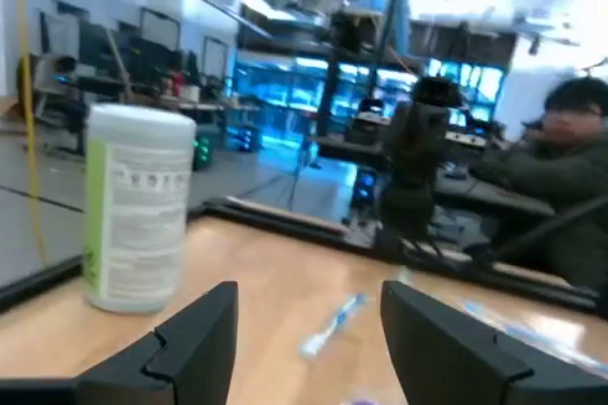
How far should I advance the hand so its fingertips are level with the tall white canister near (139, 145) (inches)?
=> approximately 11.2 inches
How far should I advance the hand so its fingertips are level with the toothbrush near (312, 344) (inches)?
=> approximately 10.6 inches
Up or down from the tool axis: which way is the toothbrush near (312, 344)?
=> down
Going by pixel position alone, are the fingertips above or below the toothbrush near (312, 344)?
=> above
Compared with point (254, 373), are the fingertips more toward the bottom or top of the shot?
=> top
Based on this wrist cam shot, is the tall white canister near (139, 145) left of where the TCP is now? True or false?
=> true
